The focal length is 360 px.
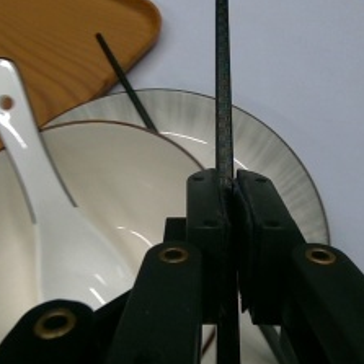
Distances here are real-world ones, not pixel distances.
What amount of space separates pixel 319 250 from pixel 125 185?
0.399ft

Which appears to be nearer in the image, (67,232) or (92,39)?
(67,232)

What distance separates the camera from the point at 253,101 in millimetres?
249

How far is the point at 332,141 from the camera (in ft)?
0.767

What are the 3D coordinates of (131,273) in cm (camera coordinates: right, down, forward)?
(-2.3, 4.3, 16.6)

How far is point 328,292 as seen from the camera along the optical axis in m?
0.060

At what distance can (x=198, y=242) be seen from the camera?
77mm

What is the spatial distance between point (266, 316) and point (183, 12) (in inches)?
10.78

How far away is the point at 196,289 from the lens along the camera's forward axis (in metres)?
0.062

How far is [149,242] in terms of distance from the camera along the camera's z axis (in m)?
0.183

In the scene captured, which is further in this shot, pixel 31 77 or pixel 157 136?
pixel 31 77

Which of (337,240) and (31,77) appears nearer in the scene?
(337,240)

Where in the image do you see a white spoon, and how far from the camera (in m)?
(33, 178), 0.148 m

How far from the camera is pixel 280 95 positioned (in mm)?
252

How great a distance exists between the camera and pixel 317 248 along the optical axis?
0.073m

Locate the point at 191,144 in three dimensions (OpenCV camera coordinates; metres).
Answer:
(0.006, -0.023, 0.221)

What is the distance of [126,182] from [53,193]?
0.038m

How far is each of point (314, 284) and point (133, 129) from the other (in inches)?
4.30
